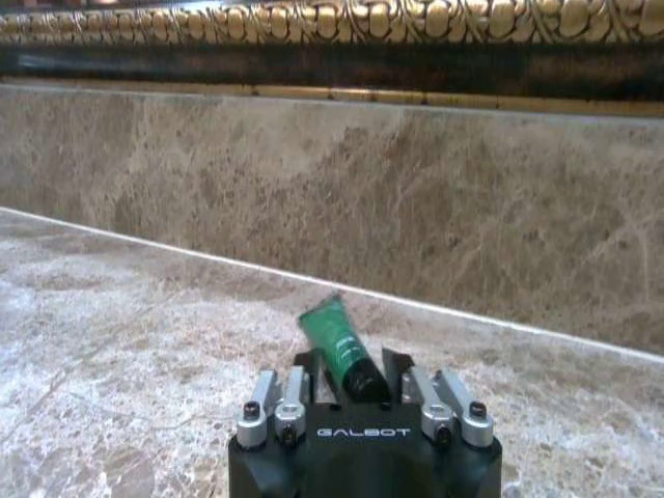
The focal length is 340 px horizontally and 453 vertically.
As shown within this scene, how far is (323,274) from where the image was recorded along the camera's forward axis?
1.038 feet

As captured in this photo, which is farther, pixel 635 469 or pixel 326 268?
pixel 326 268

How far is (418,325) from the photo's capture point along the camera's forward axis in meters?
0.269

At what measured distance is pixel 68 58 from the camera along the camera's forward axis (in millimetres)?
347

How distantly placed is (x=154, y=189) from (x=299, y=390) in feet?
0.963

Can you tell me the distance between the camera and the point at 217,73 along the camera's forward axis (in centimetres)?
30.0

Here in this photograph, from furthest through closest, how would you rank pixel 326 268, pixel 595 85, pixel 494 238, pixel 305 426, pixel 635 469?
pixel 326 268 → pixel 494 238 → pixel 595 85 → pixel 635 469 → pixel 305 426

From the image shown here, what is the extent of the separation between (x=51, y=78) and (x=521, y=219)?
0.487 meters

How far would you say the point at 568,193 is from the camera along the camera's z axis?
233 millimetres

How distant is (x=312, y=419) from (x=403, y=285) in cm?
17.6

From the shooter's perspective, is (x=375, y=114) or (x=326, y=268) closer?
(x=375, y=114)

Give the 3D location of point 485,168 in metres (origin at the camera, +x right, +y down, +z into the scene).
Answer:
(0.110, -0.048, 0.247)

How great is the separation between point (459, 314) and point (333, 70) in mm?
179

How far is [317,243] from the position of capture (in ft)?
1.016

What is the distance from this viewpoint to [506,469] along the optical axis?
173 millimetres

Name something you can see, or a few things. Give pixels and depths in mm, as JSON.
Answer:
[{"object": "small dark-green stick", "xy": [337, 341], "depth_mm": 207}]

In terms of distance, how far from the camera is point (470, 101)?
24.0 centimetres

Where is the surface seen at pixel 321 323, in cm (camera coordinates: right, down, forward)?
(-0.9, 3.4, 23.0)
